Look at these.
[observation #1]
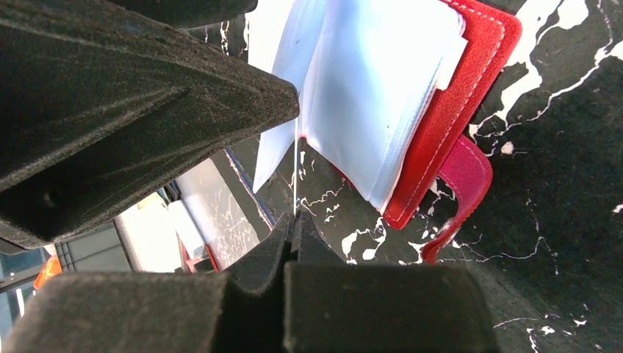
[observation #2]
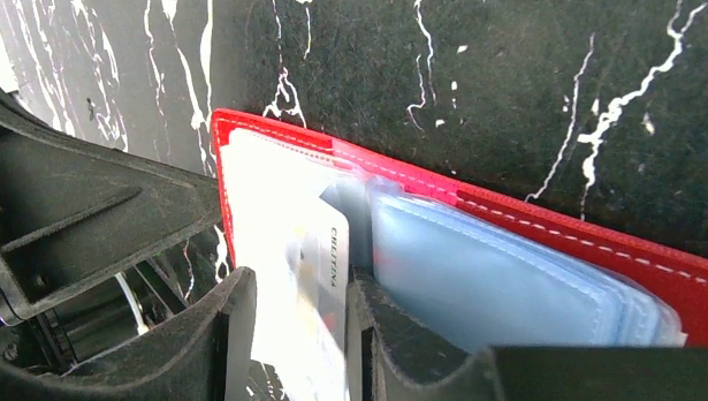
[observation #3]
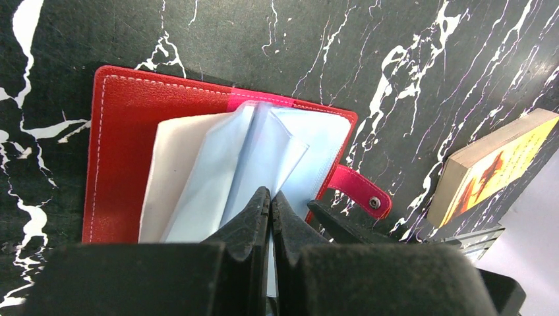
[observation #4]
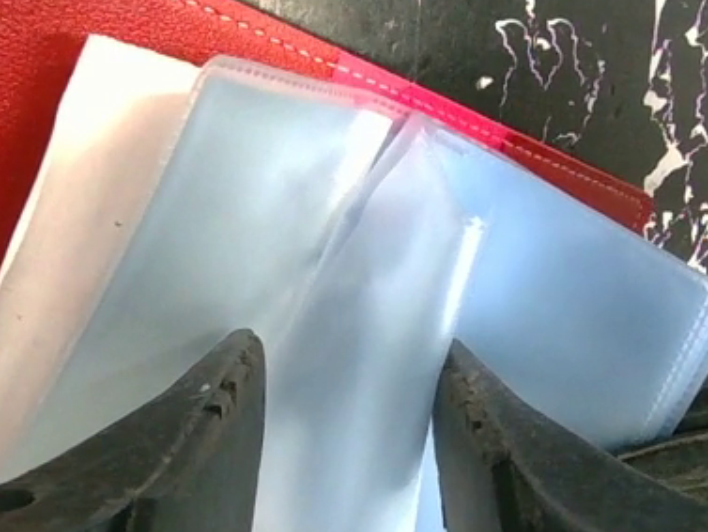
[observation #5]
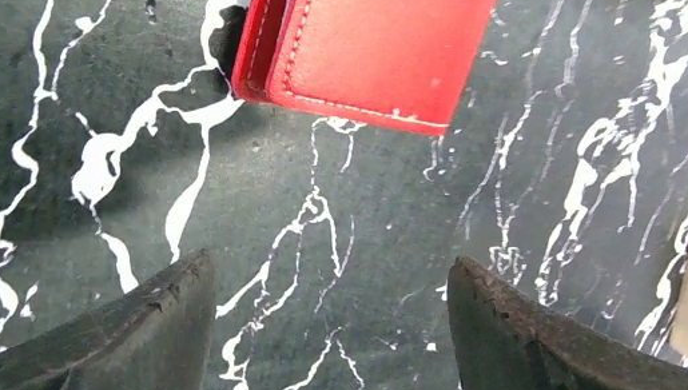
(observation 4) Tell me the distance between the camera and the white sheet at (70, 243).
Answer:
0.132m.
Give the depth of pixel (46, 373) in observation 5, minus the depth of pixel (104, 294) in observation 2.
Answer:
-0.262m.
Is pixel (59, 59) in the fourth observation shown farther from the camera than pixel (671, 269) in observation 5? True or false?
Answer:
False.
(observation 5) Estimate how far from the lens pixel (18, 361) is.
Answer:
0.076m.
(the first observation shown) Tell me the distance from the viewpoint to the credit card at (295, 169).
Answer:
0.238m.
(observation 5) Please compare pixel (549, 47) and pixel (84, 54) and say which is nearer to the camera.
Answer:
Pixel (84, 54).
